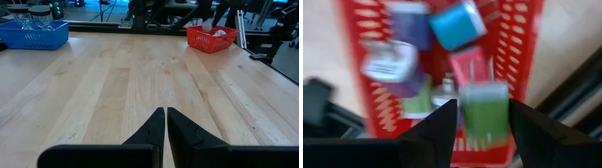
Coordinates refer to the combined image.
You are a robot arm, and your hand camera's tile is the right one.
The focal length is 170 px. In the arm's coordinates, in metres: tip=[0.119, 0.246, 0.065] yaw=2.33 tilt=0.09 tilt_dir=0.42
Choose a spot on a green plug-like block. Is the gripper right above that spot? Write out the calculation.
Green plug-like block: pixel (483, 114)
Going straight down, the gripper lands at: (482, 105)
Error right in the image: about 0.000 m
Error up in the image: about 0.004 m
Image right, in the arm's axes = (cos(yaw), sin(yaw)) = (cos(2.33), sin(2.33)) = (-0.688, 0.725)
Image up, in the arm's axes = (-sin(yaw), cos(yaw)) = (-0.725, -0.688)
Move = error right * image right + error up * image up = 0.000 * (-0.688, 0.725) + 0.004 * (-0.725, -0.688) = (-0.003, -0.003) m
New position = tip + move = (0.119, 0.246) + (-0.003, -0.003) = (0.116, 0.243) m
Length of the move = sqrt((-0.003)^2 + (-0.003)^2) = 0.004 m
Lined up (within 0.02 m)? 0.004 < 0.02, so yes
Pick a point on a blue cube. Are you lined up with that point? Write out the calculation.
Blue cube: pixel (458, 23)
Going straight down, the gripper lands at: (482, 105)
Error right in the image: about -0.017 m
Error up in the image: about 0.047 m
Image right, in the arm's axes = (cos(yaw), sin(yaw)) = (cos(2.33), sin(2.33)) = (-0.688, 0.725)
Image up, in the arm's axes = (-sin(yaw), cos(yaw)) = (-0.725, -0.688)
Move = error right * image right + error up * image up = -0.017 * (-0.688, 0.725) + 0.047 * (-0.725, -0.688) = (-0.022, -0.045) m
New position = tip + move = (0.119, 0.246) + (-0.022, -0.045) = (0.097, 0.201) m
Length of the move = sqrt((-0.022)^2 + (-0.045)^2) = 0.050 m
Lined up (within 0.02 m)? 0.050 >= 0.02, so no
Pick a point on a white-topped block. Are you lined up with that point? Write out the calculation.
White-topped block: pixel (387, 63)
Going straight down, the gripper lands at: (482, 105)
Error right in the image: about -0.064 m
Error up in the image: about 0.025 m
Image right, in the arm's axes = (cos(yaw), sin(yaw)) = (cos(2.33), sin(2.33)) = (-0.688, 0.725)
Image up, in the arm's axes = (-sin(yaw), cos(yaw)) = (-0.725, -0.688)
Move = error right * image right + error up * image up = -0.064 * (-0.688, 0.725) + 0.025 * (-0.725, -0.688) = (0.026, -0.064) m
New position = tip + move = (0.119, 0.246) + (0.026, -0.064) = (0.145, 0.182) m
Length of the move = sqrt(0.026^2 + (-0.064)^2) = 0.069 m
Lined up (within 0.02 m)? 0.069 >= 0.02, so no
